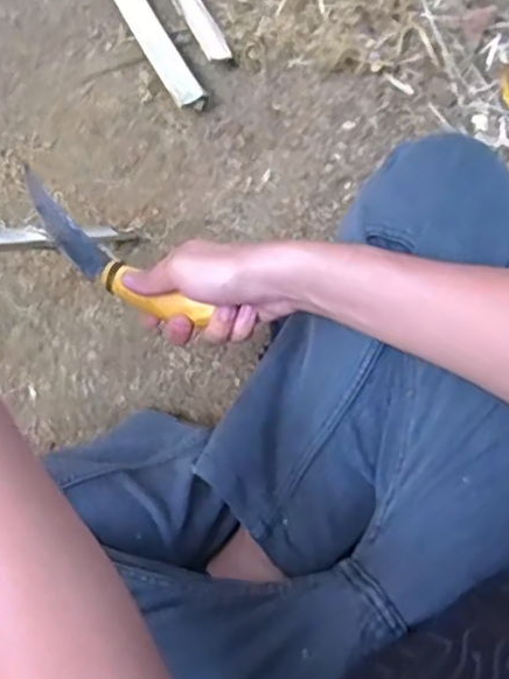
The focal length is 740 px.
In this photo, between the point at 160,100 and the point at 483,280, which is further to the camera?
the point at 160,100

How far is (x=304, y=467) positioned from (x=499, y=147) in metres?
0.515

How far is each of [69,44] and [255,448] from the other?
0.591 metres

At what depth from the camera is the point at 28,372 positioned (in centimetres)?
75.9

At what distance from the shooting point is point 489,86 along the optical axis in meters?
0.956

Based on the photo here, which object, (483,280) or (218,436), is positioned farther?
(218,436)

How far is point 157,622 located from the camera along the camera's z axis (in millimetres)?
476

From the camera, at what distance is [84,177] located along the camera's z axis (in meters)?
0.840

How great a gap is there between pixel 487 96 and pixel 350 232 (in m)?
0.423

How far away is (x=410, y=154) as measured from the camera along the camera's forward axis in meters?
0.648

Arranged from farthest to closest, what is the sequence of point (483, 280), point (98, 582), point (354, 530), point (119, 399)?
point (119, 399)
point (354, 530)
point (483, 280)
point (98, 582)

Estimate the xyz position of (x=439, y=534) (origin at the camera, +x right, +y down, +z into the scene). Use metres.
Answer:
(0.127, 0.137, 0.538)

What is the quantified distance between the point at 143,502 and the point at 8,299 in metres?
0.328

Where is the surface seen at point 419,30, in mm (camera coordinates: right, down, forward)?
(195, -373, 934)

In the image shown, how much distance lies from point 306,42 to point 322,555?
600 mm

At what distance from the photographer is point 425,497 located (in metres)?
0.557

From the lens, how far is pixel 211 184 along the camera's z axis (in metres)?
0.873

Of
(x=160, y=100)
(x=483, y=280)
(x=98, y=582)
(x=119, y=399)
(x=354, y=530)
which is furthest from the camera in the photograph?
(x=160, y=100)

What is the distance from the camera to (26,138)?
850 millimetres

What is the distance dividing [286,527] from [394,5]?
2.257ft

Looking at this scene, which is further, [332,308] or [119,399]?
[119,399]

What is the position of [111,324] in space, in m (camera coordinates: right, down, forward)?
(-0.159, -0.016, 0.799)

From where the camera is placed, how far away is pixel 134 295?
56.7 centimetres
